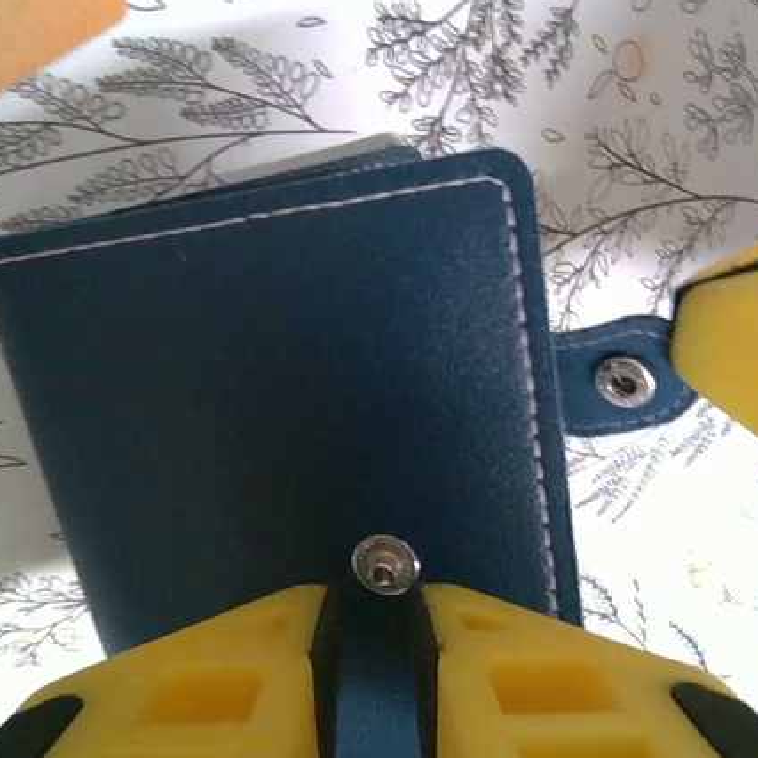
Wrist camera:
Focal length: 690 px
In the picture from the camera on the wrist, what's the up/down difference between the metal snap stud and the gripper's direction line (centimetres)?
0.6 centimeters up.
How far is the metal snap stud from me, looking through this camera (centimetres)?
9.4 centimeters.
